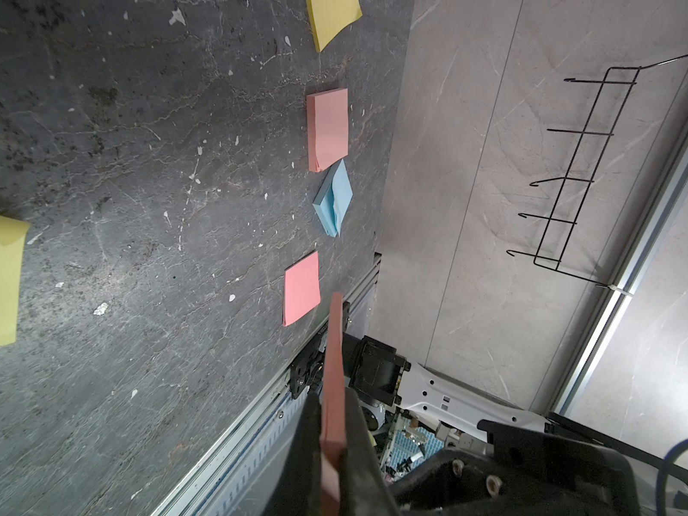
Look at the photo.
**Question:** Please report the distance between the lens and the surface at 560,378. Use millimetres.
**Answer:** It's 678 mm away.

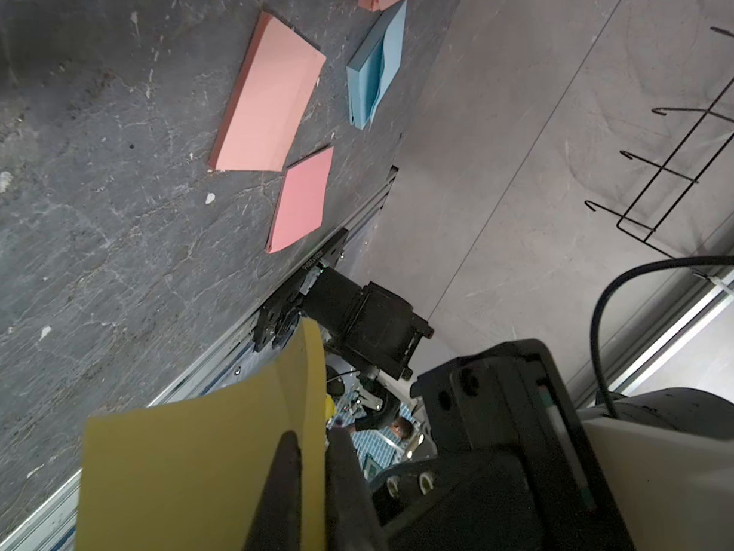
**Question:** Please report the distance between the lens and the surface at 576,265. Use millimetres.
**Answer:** It's 682 mm away.

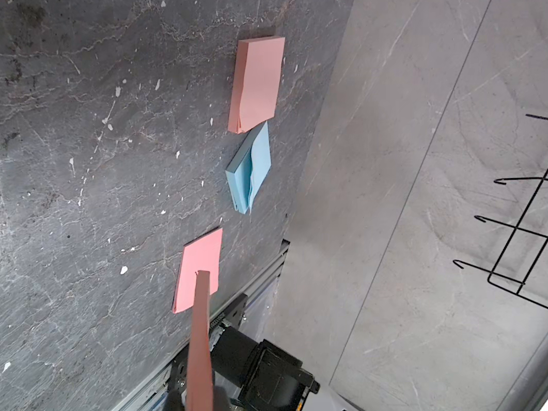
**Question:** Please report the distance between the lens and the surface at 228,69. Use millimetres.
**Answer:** It's 300 mm away.

